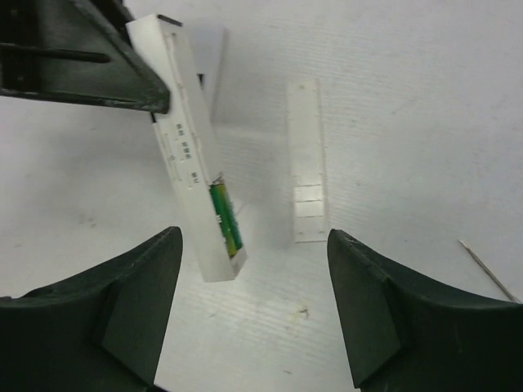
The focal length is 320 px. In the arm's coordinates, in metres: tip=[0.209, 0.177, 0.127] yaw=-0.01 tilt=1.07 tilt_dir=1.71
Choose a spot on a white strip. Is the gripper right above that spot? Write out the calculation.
White strip: at (306, 140)
Where the gripper would land: (296, 244)
Offset right in the picture ≈ 0.010 m
Offset up in the picture ≈ 0.091 m
Picture right, in the arm's axes = (cos(yaw), sin(yaw)) = (cos(-0.01), sin(-0.01)) = (1.000, -0.010)
Picture up, in the arm's axes = (-sin(yaw), cos(yaw)) = (0.010, 1.000)
Move = offset right × picture right + offset up × picture up = 0.010 × (1.000, -0.010) + 0.091 × (0.010, 1.000) = (0.011, 0.091) m
Goal = tip + move = (0.209, 0.177) + (0.011, 0.091) = (0.220, 0.268) m
Distance to move = √(0.011² + 0.091²) = 0.092 m
Lined up (within 0.02 m)? 0.092 ≥ 0.02, so no
